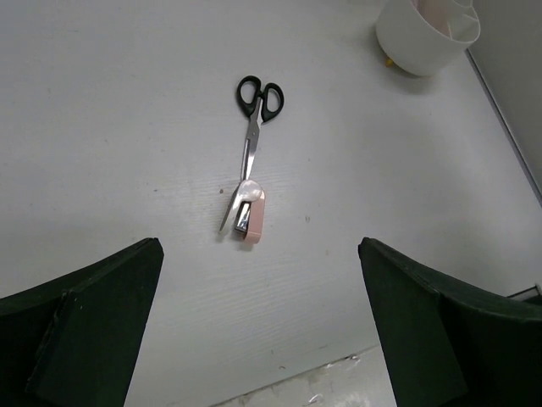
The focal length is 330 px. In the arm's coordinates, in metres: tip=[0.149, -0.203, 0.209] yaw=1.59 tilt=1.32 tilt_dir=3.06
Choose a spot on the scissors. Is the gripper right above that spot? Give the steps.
Scissors: pixel (258, 114)
Spot straight below the gripper: (194, 302)
Error right in the image ≈ 0.057 m
Error up in the image ≈ 0.234 m
Image right, in the arm's axes = (cos(yaw), sin(yaw)) = (cos(1.59), sin(1.59)) = (-0.019, 1.000)
Image up, in the arm's axes = (-sin(yaw), cos(yaw)) = (-1.000, -0.019)
Move = error right × image right + error up × image up = 0.057 × (-0.019, 1.000) + 0.234 × (-1.000, -0.019) = (-0.235, 0.053) m
New position = tip + move = (0.149, -0.203) + (-0.235, 0.053) = (-0.086, -0.150) m
Distance to move = √((-0.235)² + 0.053²) = 0.241 m
Lined up (within 0.02 m)? 0.241 ≥ 0.02, so no
